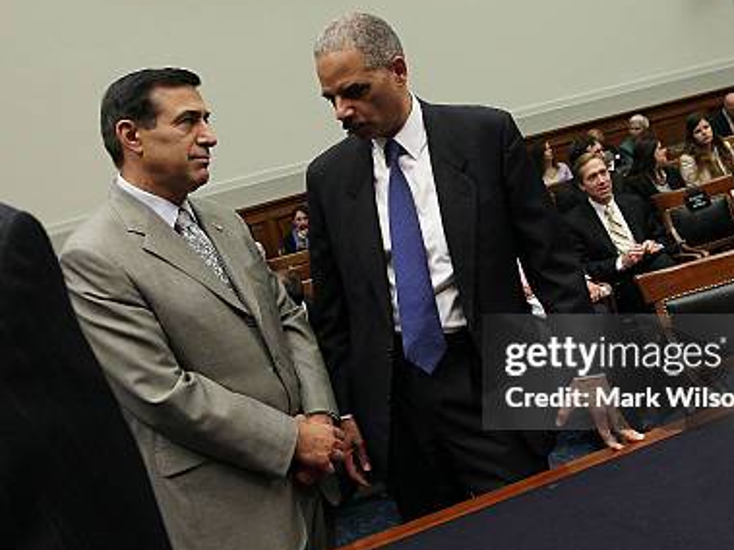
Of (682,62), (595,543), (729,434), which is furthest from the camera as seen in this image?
(682,62)

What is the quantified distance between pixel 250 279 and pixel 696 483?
3.46 feet

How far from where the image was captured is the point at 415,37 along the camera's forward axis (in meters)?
9.22

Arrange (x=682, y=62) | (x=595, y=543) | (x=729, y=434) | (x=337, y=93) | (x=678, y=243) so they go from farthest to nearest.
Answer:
(x=682, y=62) > (x=678, y=243) > (x=337, y=93) > (x=729, y=434) > (x=595, y=543)

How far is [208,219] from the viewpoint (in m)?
2.15

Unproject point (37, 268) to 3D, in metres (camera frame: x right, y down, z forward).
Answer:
(-0.19, 0.00, 0.52)

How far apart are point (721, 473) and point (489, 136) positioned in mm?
928

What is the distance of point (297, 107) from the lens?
8.97 meters

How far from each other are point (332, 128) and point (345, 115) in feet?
23.3

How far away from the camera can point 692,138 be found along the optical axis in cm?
746

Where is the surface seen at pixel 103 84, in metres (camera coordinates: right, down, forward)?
(-2.43, -1.76, 8.39)

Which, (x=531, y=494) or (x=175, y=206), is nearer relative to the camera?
(x=531, y=494)

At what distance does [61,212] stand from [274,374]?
273 inches

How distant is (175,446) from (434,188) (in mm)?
816

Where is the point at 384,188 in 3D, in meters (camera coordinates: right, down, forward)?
(0.04, -0.21, 2.18)

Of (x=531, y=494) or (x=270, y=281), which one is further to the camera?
(x=270, y=281)

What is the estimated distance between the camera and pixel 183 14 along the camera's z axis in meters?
8.54

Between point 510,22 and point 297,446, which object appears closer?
point 297,446

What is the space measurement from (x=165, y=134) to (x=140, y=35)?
6.93 m

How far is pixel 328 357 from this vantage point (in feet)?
7.44

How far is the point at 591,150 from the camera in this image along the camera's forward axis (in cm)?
506

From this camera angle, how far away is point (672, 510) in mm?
1461

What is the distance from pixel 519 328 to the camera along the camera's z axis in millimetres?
2129
